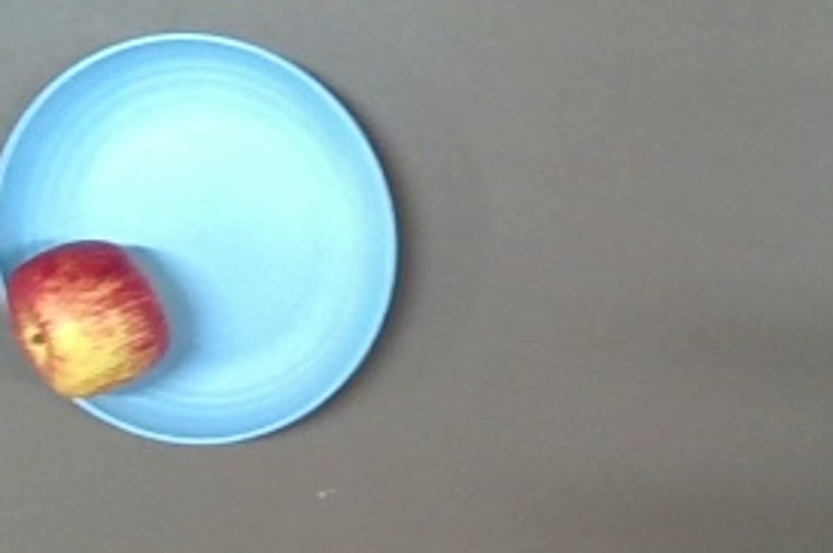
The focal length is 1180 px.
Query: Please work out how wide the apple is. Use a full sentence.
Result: To grasp the apple, the gripper must open about 6.6 centimetres.
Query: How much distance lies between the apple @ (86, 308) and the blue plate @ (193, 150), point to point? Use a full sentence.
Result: The apple @ (86, 308) and the blue plate @ (193, 150) are 9.8 centimetres apart.
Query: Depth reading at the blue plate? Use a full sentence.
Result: Judging by eye, the blue plate is 57.9 centimetres from the camera.
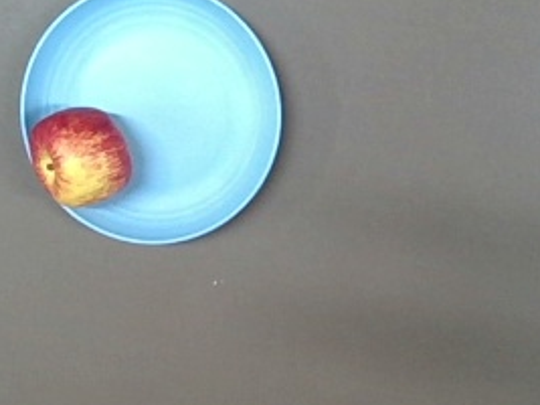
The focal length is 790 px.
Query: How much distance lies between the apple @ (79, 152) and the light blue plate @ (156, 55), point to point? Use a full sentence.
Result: The apple @ (79, 152) and the light blue plate @ (156, 55) are 10.1 centimetres apart.
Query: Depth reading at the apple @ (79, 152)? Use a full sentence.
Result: Judging by eye, the apple @ (79, 152) is 55.9 centimetres from the camera.
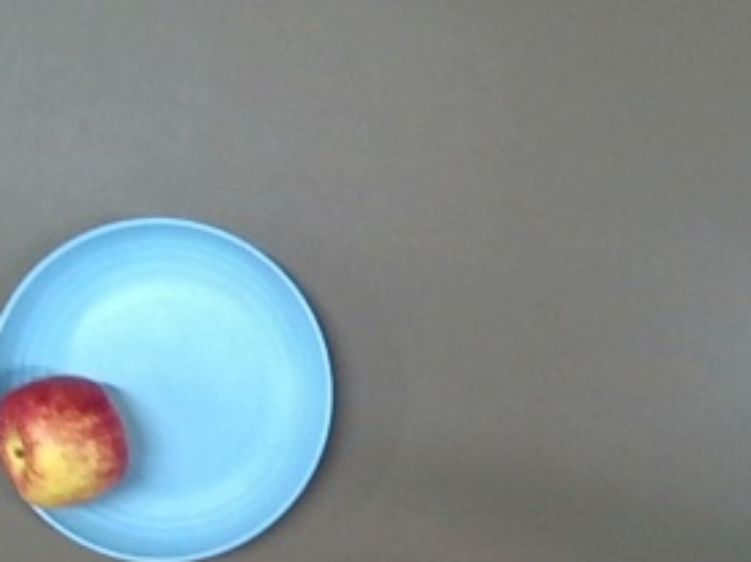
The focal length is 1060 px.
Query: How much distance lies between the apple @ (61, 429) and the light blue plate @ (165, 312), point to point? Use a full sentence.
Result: The apple @ (61, 429) and the light blue plate @ (165, 312) are 9.6 centimetres apart.
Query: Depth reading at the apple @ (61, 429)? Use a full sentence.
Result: Judging by eye, the apple @ (61, 429) is 57.0 centimetres from the camera.
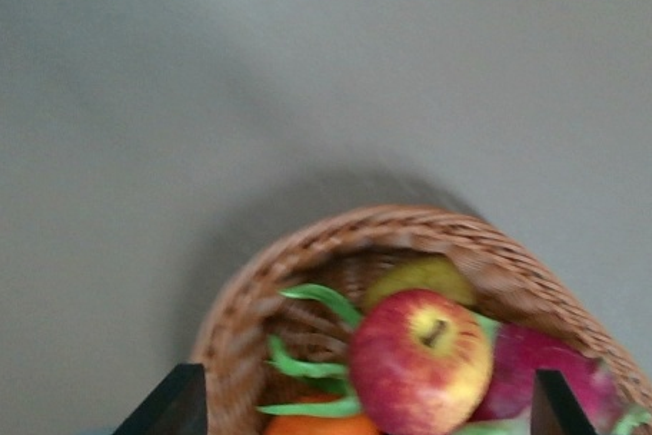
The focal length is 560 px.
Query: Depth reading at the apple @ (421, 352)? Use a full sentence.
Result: Judging by eye, the apple @ (421, 352) is 25.7 centimetres from the camera.
